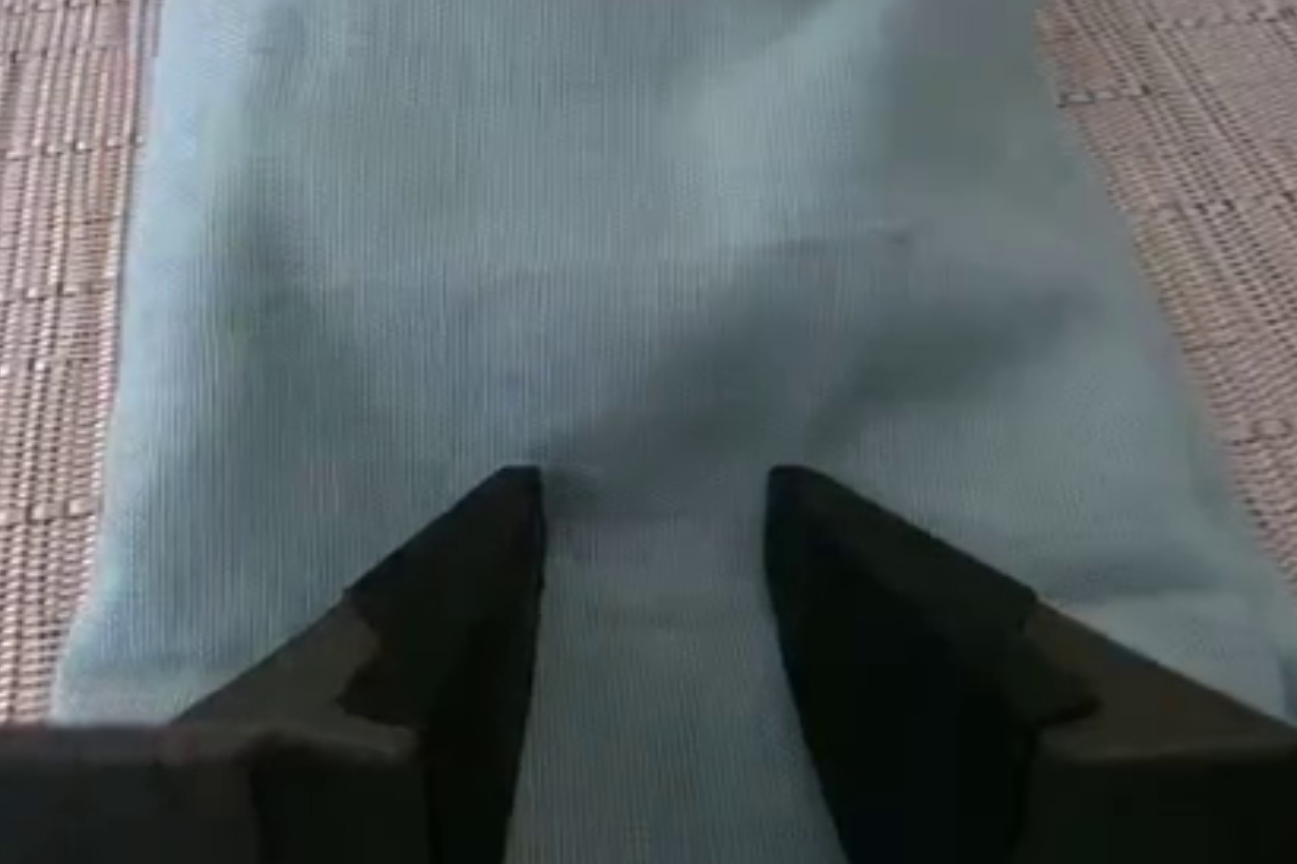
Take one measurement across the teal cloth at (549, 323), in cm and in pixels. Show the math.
Real span ≈ 12.9 cm
Edges: (124, 309), (1171, 344)
Apparent span = sqrt((1171 - 124)^2 + (344 - 309)^2) = 1048 px
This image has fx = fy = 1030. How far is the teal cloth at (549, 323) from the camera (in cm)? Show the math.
Distance = focal length * real span / apparent span = 1030 * 12.9 / 1048 = 12.7 cm
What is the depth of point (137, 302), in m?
0.124
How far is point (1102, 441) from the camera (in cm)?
11.6
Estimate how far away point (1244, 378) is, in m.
0.128
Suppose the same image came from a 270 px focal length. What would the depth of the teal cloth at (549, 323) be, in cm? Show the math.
Distance = focal length * real span / apparent span = 270 * 12.9 / 1048 = 3.3 cm
